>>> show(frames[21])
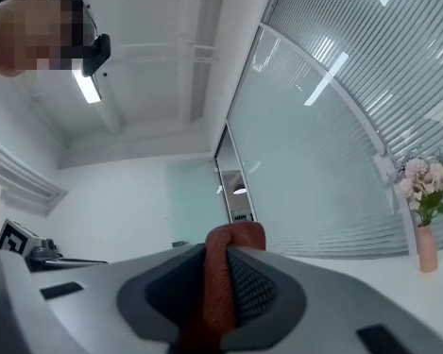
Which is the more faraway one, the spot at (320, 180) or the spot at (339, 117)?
spot at (320, 180)
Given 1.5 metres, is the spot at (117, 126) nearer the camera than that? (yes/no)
No.
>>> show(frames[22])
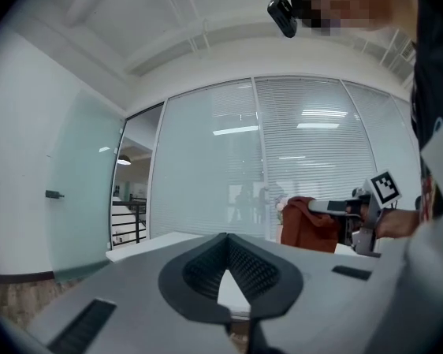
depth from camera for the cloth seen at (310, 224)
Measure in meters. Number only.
0.20
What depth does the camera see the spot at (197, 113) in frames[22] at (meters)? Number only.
1.18
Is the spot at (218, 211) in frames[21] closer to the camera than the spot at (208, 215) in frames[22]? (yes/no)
No.
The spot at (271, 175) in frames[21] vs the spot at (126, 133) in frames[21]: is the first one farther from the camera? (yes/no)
No.
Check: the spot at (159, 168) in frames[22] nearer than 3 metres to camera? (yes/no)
Yes.
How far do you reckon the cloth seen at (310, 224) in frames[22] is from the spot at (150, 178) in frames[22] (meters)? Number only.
1.38
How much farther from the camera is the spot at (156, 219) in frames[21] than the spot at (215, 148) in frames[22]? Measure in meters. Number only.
1.01
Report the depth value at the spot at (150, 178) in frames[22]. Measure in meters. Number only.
1.20
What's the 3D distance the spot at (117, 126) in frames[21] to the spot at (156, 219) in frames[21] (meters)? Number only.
1.99
